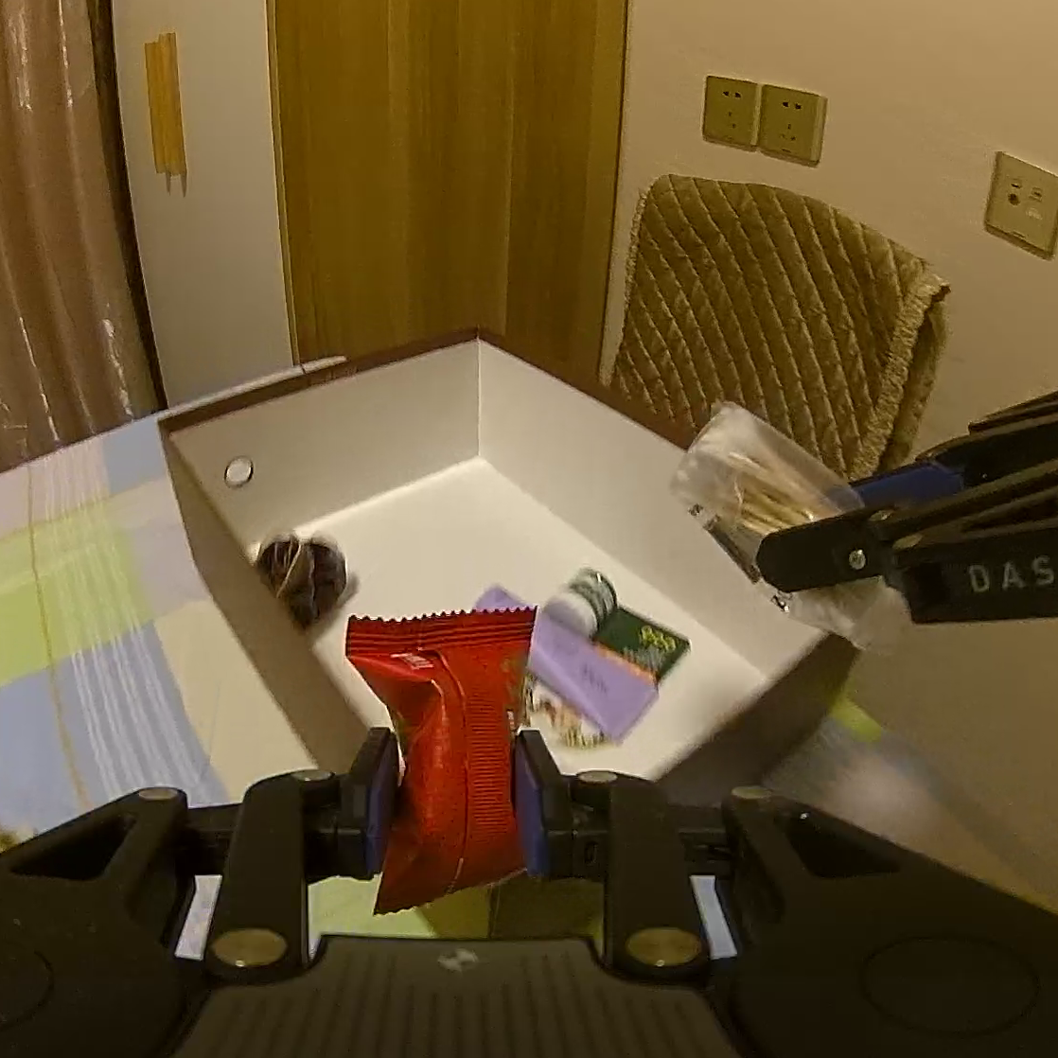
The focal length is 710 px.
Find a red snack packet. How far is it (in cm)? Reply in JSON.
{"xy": [459, 747], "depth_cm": 14.2}
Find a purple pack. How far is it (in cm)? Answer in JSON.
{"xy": [591, 676], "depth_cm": 37.6}
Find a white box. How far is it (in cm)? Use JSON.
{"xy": [379, 434], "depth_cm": 49.7}
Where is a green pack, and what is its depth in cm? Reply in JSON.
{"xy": [648, 647], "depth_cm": 40.5}
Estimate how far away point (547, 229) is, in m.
0.861
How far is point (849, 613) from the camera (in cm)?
18.5
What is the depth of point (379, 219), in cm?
71.2
